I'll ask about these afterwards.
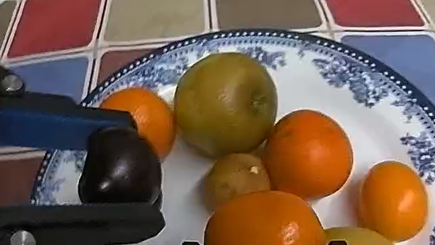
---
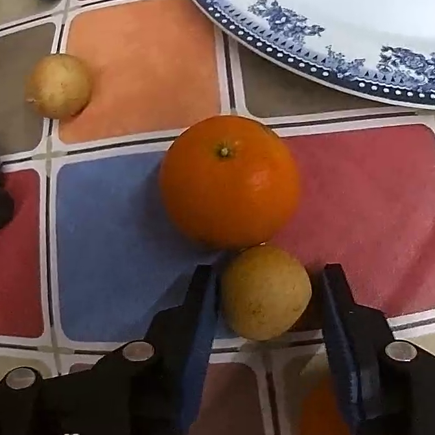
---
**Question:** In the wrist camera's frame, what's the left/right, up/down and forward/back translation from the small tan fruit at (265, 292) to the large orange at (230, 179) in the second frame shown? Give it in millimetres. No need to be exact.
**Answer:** left: 9 millimeters, up: 30 millimeters and forward: 2 millimeters

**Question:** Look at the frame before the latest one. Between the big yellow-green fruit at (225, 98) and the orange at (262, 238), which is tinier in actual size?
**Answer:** the orange

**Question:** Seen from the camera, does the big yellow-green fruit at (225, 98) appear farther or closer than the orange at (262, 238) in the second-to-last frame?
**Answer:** farther

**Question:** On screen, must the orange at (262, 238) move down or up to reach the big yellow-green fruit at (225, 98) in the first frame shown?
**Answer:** up

